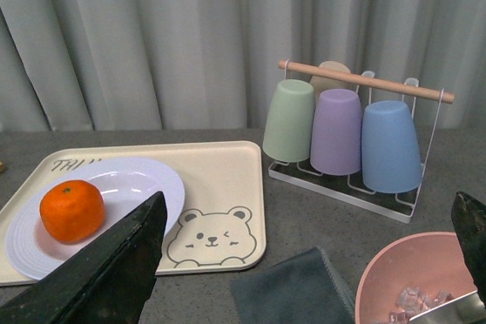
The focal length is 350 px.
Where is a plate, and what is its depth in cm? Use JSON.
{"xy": [147, 184], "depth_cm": 54.1}
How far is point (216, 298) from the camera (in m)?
0.392
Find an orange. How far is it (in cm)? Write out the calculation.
Position in the image: (71, 211)
Endpoints: (59, 183), (86, 238)
Apparent span = sqrt((86 - 59)^2 + (238 - 183)^2) = 61 px
Real span ≈ 8.0 cm
Depth = focal length * real span / apparent span = 350 * 8.0 / 61 = 45.9 cm
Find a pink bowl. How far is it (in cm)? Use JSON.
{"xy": [421, 280], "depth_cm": 35.8}
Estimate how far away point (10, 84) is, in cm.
65.1
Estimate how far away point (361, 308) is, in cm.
28.4
